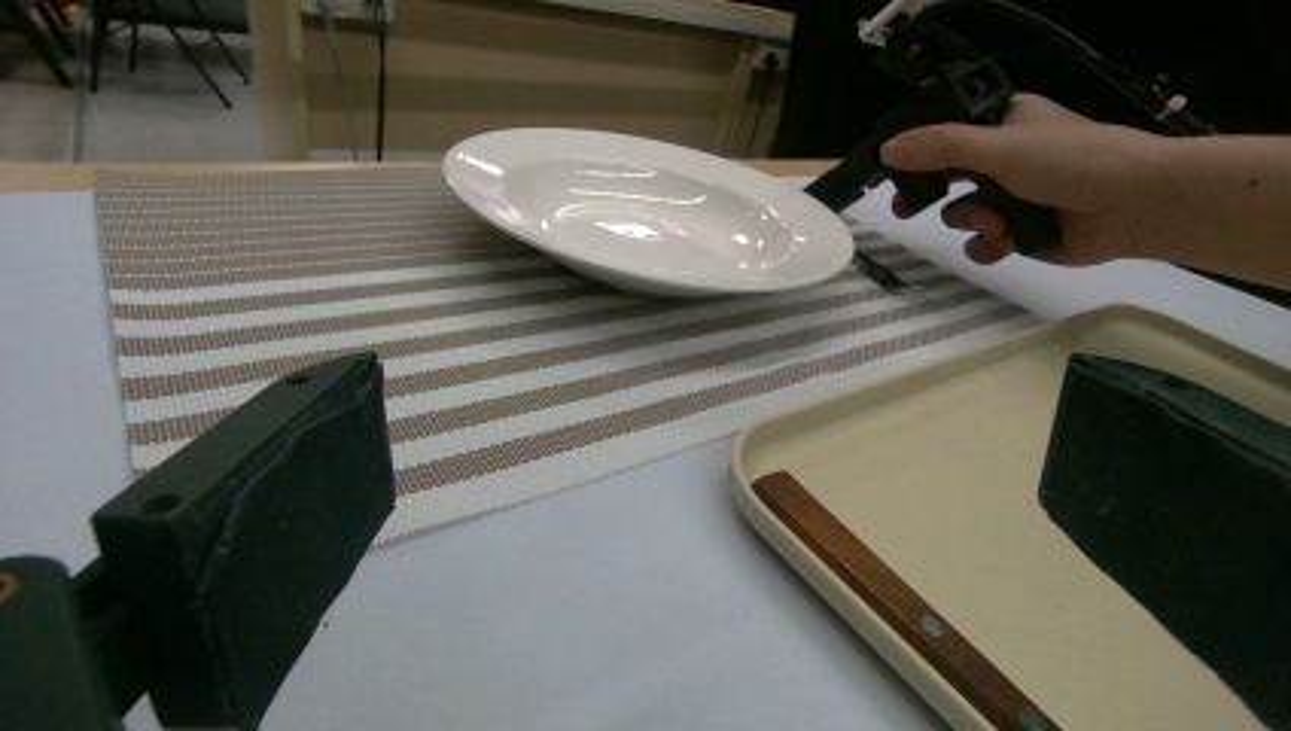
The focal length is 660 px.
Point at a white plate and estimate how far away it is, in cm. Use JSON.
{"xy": [653, 214], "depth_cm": 40.0}
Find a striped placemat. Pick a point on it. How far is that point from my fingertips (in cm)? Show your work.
Where the fingertips would meet: pixel (704, 377), depth ~ 11.2 cm
Striped placemat: pixel (561, 376), depth ~ 25.1 cm
Ahead = object depth - fingertip depth = 25.1 - 11.2 = 13.9 cm
Right of the fingertips ~ -4.2 cm
Down from the fingertips ~ 0.2 cm
Total distance = sqrt(ahead**2 + right**2 + down**2) = sqrt(13.9**2 + (-4.2)**2 + 0.2**2) = 14.5 cm
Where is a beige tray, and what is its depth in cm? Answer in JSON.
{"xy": [918, 452], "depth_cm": 25.1}
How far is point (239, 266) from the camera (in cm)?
27.2
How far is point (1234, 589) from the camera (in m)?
0.073
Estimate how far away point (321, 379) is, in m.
0.078
